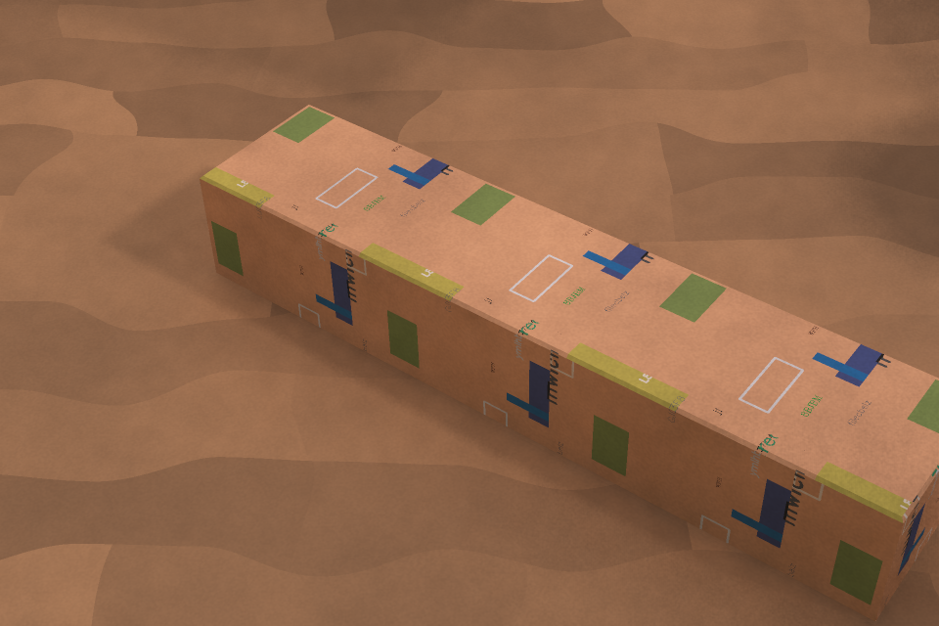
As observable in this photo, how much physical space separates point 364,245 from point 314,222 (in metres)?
0.02

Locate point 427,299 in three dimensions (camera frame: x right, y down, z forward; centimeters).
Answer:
(-1.0, -0.3, 34.7)

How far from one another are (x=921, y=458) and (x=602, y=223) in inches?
5.62

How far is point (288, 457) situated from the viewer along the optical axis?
0.35 metres

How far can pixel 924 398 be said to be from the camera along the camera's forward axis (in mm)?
313

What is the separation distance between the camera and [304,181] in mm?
377

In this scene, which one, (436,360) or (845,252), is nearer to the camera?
(436,360)

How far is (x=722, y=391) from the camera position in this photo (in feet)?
1.03

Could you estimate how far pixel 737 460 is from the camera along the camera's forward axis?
30.8 centimetres

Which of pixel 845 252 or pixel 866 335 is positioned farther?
pixel 845 252

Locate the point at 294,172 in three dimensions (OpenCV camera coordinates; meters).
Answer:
(-0.047, -0.038, 0.380)

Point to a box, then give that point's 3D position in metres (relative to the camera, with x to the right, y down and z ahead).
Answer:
(594, 350), at (0.029, 0.009, 0.326)

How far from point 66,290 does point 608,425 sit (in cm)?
16.5

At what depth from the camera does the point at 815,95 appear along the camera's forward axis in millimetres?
466

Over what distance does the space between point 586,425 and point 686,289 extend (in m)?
0.04

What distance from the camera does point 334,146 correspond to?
1.277 feet

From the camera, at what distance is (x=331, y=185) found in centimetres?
37.6

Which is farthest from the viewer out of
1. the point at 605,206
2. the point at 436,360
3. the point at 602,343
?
the point at 605,206
